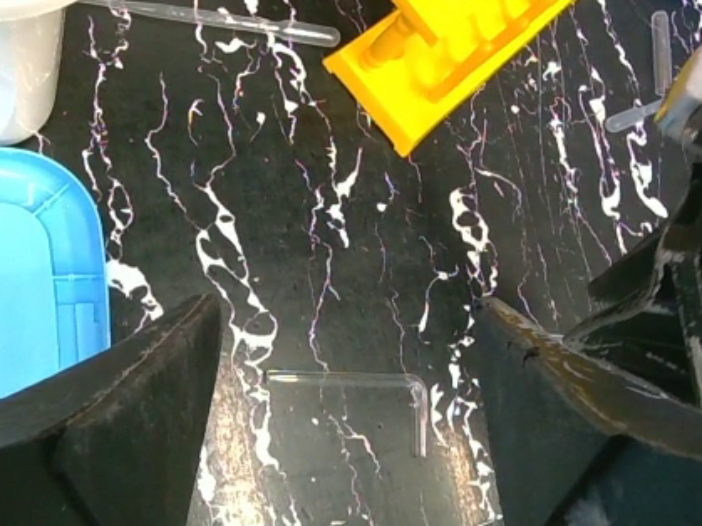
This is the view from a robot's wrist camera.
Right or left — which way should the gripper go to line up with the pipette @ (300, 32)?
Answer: left
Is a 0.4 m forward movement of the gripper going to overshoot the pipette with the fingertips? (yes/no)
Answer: Yes
